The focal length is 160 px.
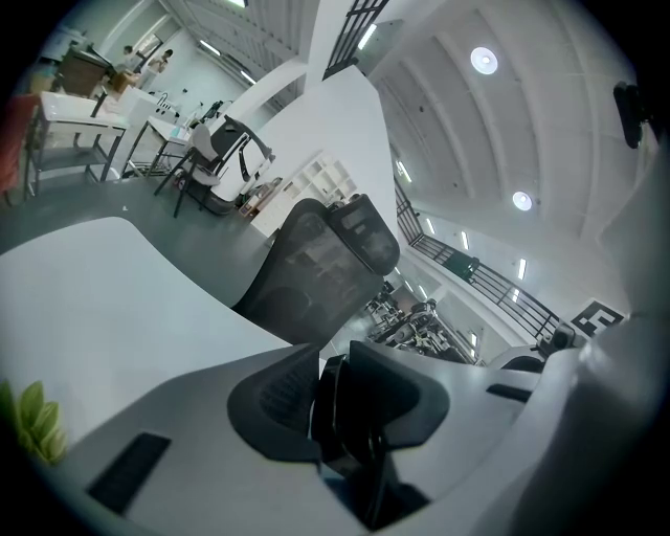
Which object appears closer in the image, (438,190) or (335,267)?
(335,267)

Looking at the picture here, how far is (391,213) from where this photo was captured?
3829mm

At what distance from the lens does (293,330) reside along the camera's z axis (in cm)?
58.8

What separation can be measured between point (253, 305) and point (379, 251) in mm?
503

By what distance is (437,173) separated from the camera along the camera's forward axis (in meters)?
5.865

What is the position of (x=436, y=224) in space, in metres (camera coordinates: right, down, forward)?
(5.194, -1.976, 7.085)

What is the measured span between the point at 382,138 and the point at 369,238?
12.390ft

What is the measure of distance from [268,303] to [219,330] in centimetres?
28.2

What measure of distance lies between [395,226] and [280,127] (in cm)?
355.3

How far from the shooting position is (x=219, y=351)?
0.207 meters

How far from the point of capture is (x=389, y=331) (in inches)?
118.79

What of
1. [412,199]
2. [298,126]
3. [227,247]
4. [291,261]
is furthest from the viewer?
[412,199]

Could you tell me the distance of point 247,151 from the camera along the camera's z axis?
155.4 cm

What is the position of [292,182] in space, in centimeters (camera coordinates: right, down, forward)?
(-78.6, -158.3, 285.9)

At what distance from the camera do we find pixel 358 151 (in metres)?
2.979

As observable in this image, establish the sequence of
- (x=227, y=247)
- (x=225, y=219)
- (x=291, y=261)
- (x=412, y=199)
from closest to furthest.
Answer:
(x=291, y=261), (x=227, y=247), (x=225, y=219), (x=412, y=199)

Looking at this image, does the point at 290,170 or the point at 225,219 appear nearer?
the point at 225,219

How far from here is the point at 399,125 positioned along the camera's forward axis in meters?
5.338

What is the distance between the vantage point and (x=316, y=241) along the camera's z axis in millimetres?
525

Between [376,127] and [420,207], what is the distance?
247.37 inches

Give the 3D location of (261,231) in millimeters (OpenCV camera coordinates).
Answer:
(-1344, -597, 2805)

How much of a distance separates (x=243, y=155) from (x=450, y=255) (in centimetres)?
651.5

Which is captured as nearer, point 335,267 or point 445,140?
point 335,267
